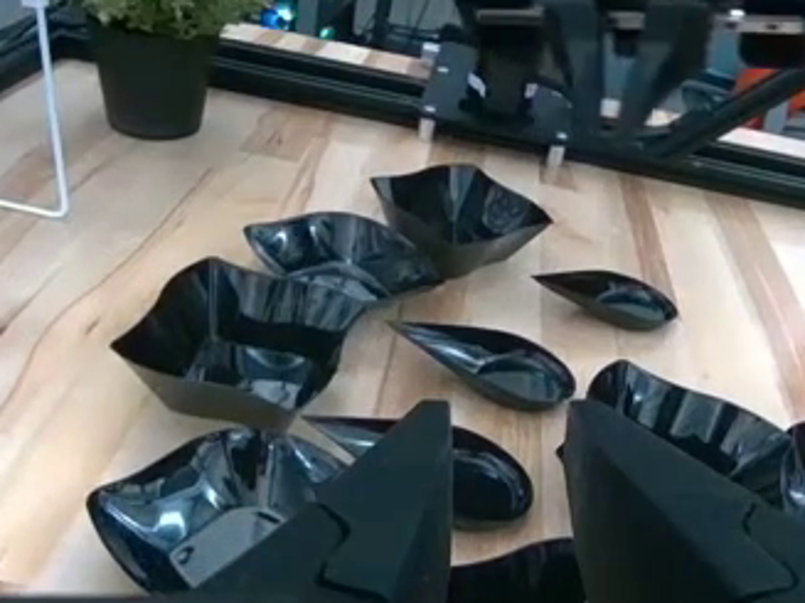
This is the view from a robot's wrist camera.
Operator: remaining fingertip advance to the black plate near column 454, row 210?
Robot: The black plate near column 454, row 210 is 406mm ahead.
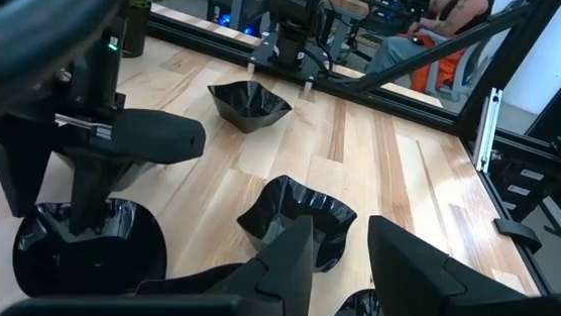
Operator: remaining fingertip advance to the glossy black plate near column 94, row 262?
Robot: The glossy black plate near column 94, row 262 is 96mm ahead.
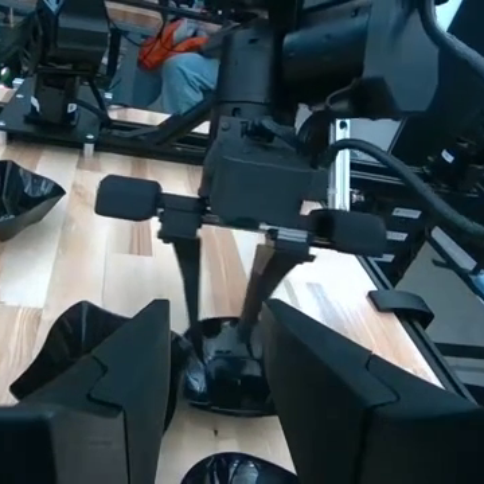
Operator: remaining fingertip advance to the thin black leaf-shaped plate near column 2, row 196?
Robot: The thin black leaf-shaped plate near column 2, row 196 is 310mm ahead.
